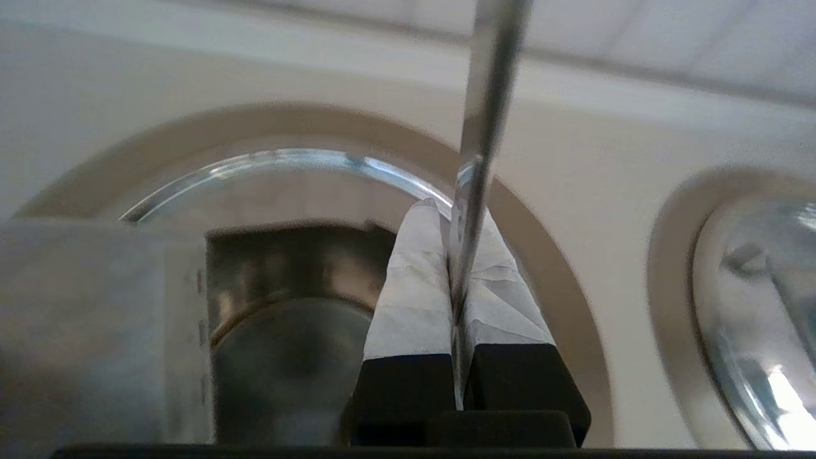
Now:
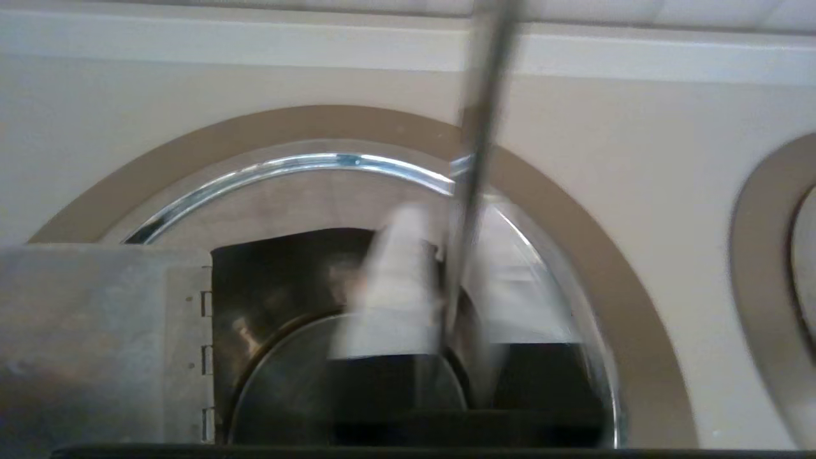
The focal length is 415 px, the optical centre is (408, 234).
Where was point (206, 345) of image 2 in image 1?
[203, 320]
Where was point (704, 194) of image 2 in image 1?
[634, 214]
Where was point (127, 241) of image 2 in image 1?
[124, 217]
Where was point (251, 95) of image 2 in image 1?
[242, 86]
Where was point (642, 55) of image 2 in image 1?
[594, 89]
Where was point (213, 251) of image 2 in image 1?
[206, 234]
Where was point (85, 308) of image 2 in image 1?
[88, 284]
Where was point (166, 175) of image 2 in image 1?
[158, 159]
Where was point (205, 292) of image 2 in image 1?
[201, 272]
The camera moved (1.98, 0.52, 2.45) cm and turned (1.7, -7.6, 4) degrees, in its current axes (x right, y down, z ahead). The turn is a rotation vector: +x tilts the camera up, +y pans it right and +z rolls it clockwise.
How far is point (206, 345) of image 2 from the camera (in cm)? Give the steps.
Same point in image 1: (203, 320)
Lens distortion: small
With the camera's turn undone = (203, 320) rotated by (-1.7, 7.6, -4) degrees = (273, 340)
Parallax in x = 273 - 206 = 67 px
Pixels from centre = 273 - 408 = -135 px
Depth = (focal length * move right - pixels from centre * move ahead) / parallax = (415 * 1.98 - (-135) * 2.45) / 67 = (821.7 - (-330.75)) / 67 = 1152.45 / 67 = 17.2 cm
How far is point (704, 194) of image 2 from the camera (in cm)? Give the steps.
Same point in image 1: (634, 214)
Lens distortion: small
With the camera's turn undone = (634, 214) rotated by (-1.7, 7.6, -4) degrees = (709, 206)
Parallax in y = 206 - 194 = 12 px
Pixels from centre = 206 - 234 = -28 px
Depth = (focal length * move down - pixels from centre * move ahead) / parallax = (415 * 0.52 - (-28) * 2.45) / 12 = (215.8 - (-68.6)) / 12 = 284.4 / 12 = 23.7 cm
